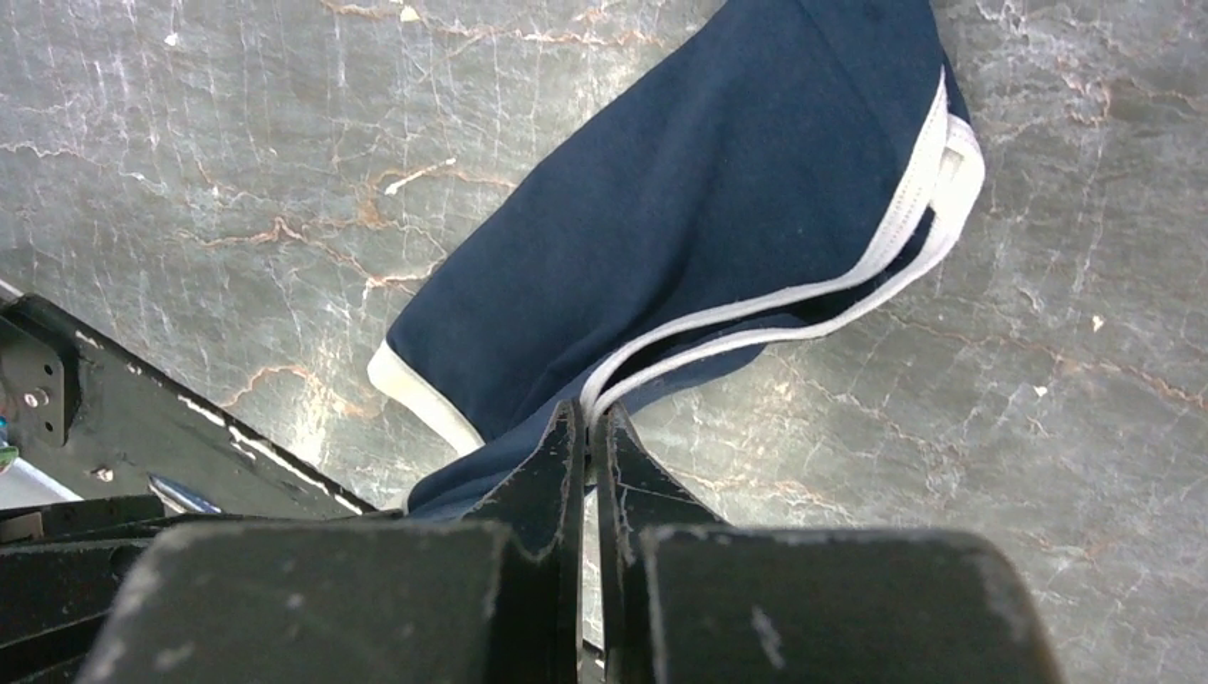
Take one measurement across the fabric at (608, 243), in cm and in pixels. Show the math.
Real size ≈ 21.5 cm
Edges: (382, 346), (956, 87)
Size in the image = √((956 - 382)² + (346 - 87)²) = 630 px
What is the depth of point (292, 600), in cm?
3.2
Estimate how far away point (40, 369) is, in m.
0.326
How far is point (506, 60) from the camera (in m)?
0.202
